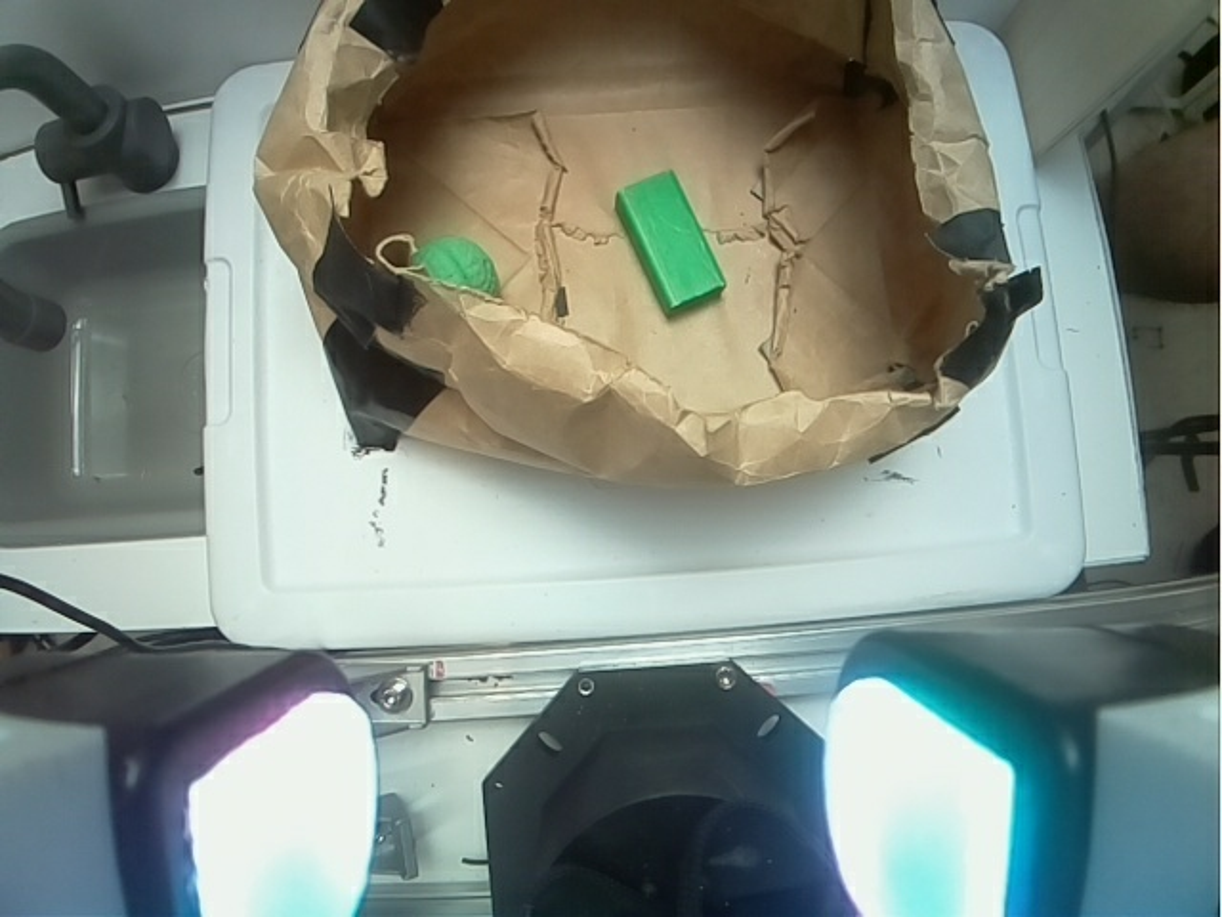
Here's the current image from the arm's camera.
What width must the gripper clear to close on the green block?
Edge to edge, the green block spans 0.033 m.

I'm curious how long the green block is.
From one end to the other, the green block is roughly 0.065 m.

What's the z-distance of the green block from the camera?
Along the camera's viewing axis, the green block is 0.287 m out.

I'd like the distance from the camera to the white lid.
The depth of the white lid is 0.290 m.

